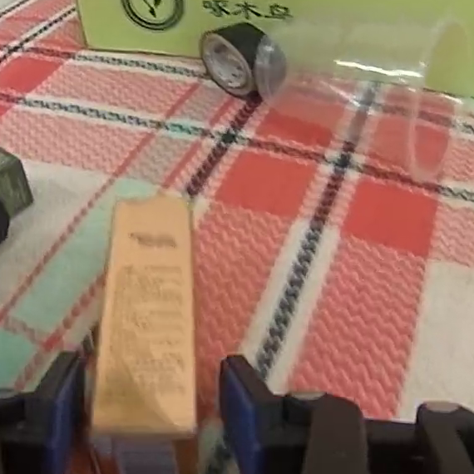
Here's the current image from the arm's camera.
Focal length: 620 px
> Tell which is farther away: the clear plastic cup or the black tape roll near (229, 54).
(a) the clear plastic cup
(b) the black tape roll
(b) the black tape roll
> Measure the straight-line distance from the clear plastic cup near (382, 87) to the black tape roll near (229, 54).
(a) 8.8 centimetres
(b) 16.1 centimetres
(a) 8.8 centimetres
